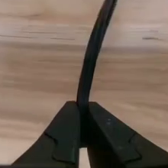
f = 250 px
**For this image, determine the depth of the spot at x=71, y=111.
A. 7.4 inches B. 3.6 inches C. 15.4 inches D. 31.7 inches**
B

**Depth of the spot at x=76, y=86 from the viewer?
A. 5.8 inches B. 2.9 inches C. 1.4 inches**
A

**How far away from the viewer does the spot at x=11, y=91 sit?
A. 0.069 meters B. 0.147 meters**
B

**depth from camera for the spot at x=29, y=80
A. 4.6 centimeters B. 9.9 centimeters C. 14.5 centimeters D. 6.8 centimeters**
C

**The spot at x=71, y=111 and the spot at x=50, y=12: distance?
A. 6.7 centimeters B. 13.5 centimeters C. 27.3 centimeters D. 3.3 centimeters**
A

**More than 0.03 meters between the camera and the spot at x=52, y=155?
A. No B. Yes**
B

